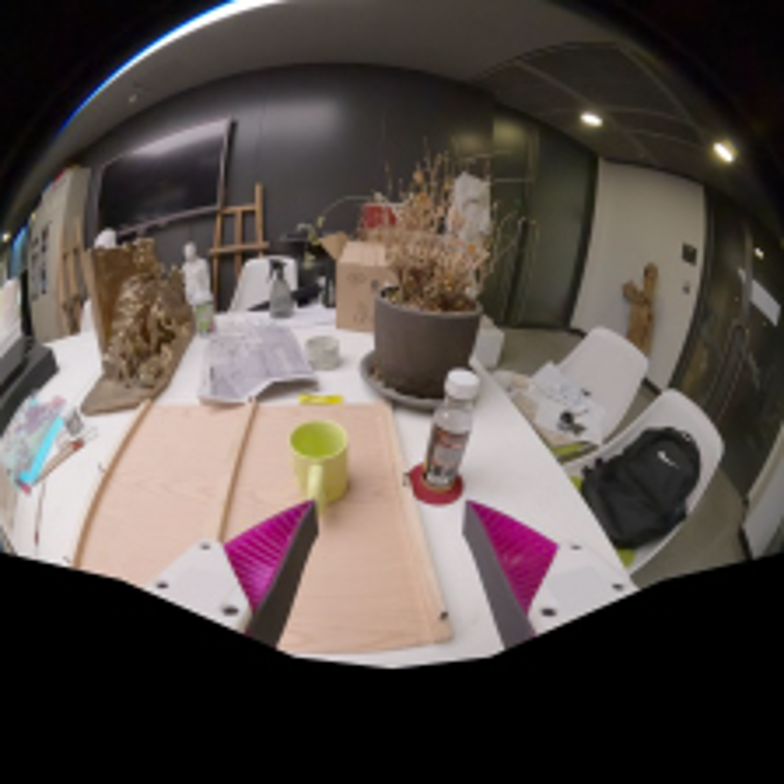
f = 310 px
[INFO] width across the yellow-green mug: 63 mm.
